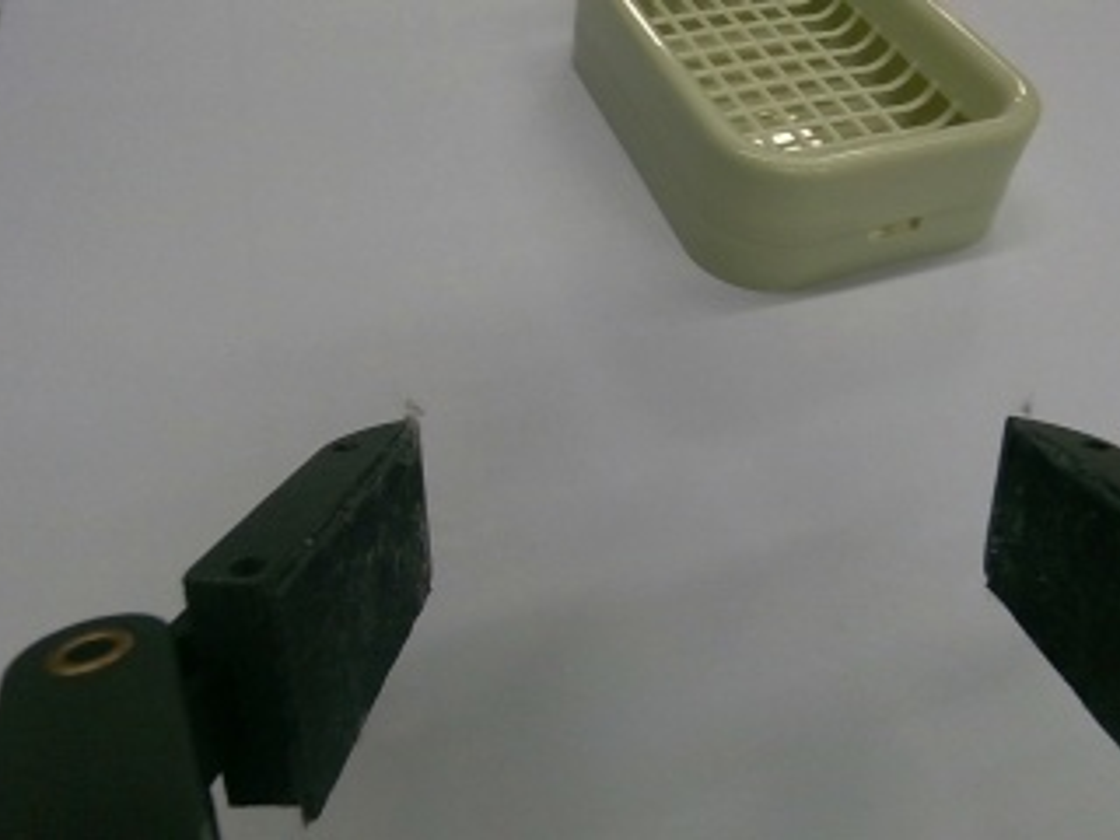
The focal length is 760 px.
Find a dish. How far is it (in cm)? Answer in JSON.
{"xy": [806, 120], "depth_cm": 19.7}
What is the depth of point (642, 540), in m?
0.14
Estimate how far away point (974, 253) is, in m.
0.19
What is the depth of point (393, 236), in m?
0.19
